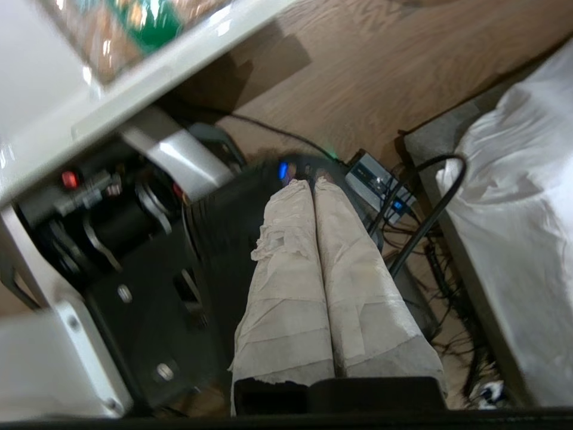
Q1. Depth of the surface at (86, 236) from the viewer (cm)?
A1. 78.6 cm

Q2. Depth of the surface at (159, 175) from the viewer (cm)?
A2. 77.2 cm

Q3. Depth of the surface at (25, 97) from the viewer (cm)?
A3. 52.6 cm

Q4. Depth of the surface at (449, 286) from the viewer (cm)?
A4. 122.5 cm

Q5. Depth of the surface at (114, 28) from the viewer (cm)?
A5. 49.2 cm

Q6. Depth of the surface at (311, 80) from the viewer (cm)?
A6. 100.7 cm

